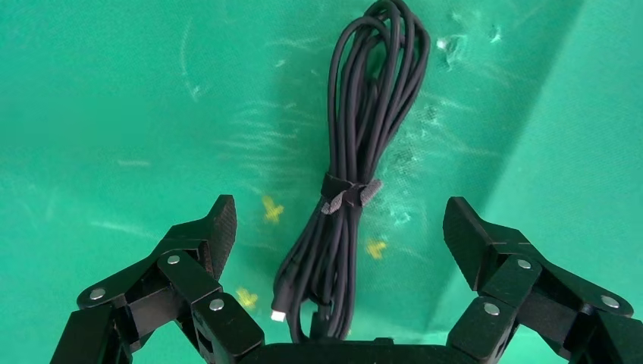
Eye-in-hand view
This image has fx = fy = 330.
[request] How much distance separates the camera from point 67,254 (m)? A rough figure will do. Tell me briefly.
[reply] It's roughly 0.21 m from the lens.
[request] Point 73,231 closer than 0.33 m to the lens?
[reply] yes
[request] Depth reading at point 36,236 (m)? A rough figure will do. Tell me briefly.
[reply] It's about 0.21 m away.
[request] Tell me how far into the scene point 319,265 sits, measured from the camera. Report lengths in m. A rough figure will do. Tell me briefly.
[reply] It's roughly 0.18 m from the lens.
